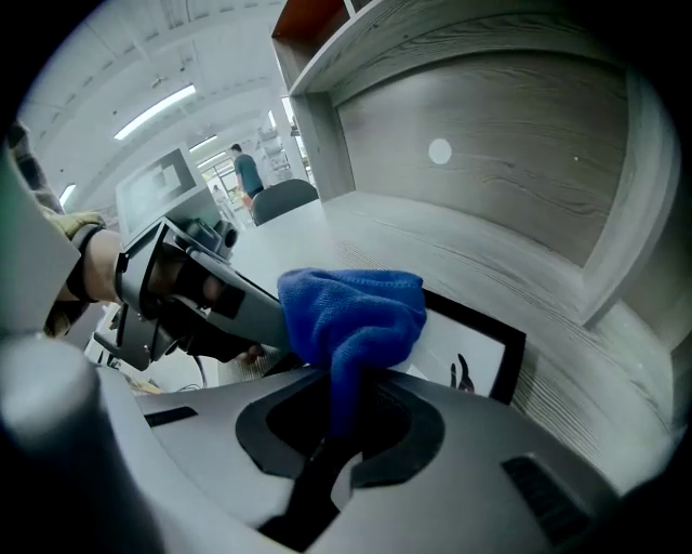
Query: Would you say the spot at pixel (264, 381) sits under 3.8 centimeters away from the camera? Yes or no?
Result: no
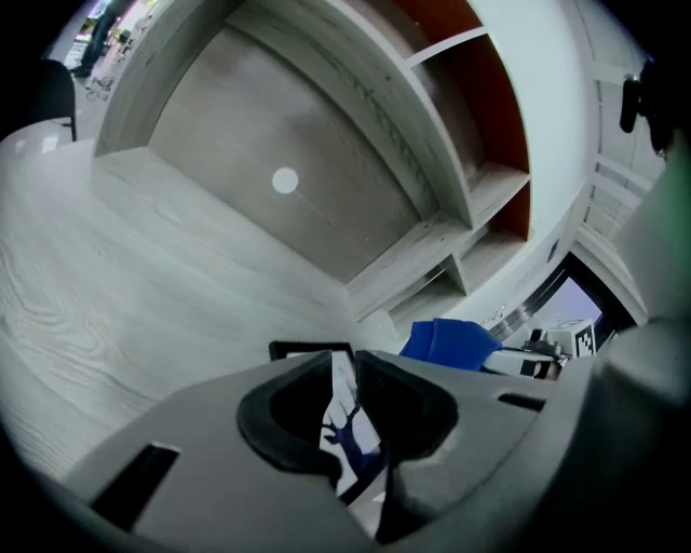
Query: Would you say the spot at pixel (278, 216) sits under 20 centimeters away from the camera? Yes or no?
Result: no
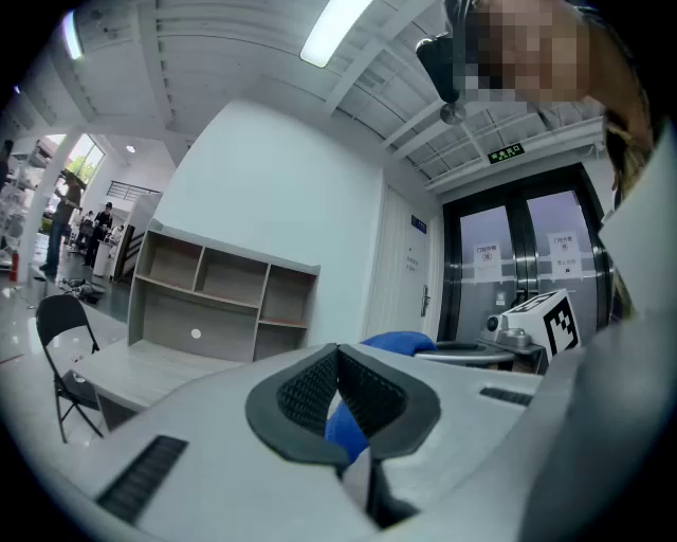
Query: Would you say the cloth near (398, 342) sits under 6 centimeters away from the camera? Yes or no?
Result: no
